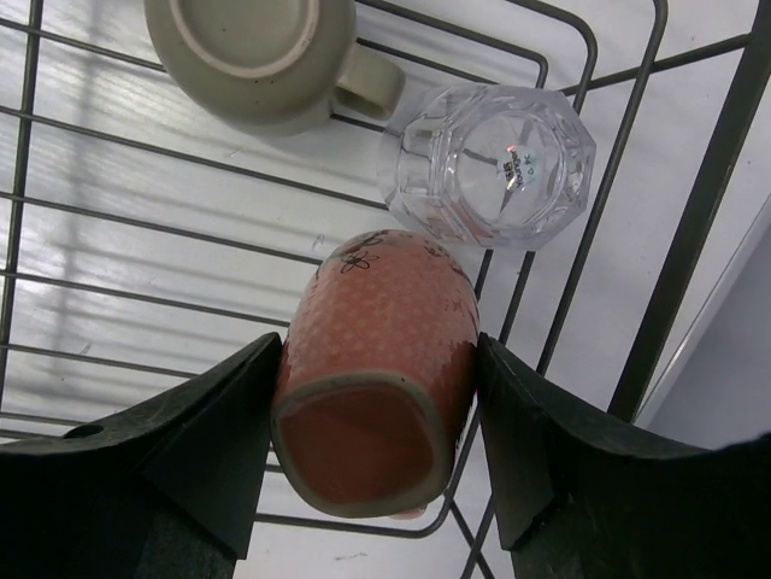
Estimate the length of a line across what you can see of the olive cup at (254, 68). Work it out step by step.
Actual size: about 7.0 cm
Edge pixels: (165, 68), (399, 68)
Size in pixels = 399 - 165 = 234 px
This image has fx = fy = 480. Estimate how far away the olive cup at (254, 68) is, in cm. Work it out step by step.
Depth = focal length * actual size / size in pixels = 480 * 7.0 / 234 = 14.4 cm
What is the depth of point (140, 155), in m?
0.202
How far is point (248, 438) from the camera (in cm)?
11.5
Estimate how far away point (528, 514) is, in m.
0.087
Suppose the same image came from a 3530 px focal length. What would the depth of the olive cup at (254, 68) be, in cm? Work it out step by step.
Depth = focal length * actual size / size in pixels = 3530 * 7.0 / 234 = 105.6 cm
